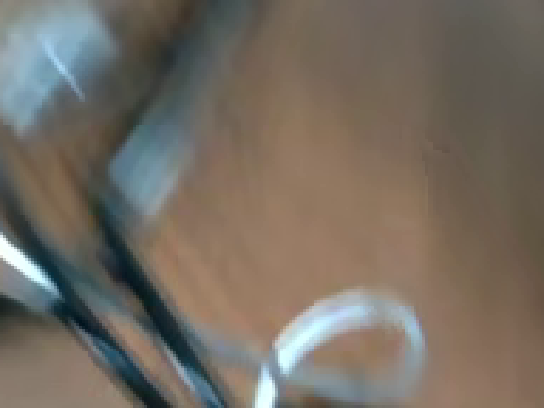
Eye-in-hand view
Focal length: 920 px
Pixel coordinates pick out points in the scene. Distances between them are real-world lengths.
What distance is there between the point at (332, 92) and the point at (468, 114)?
The direct distance between the point at (332, 92) and the point at (468, 114) works out to 0.052 metres.

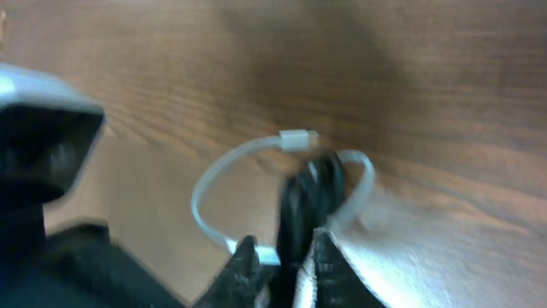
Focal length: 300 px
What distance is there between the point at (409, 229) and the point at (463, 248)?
The direct distance between the point at (409, 229) and the point at (463, 248) works out to 0.034 metres.

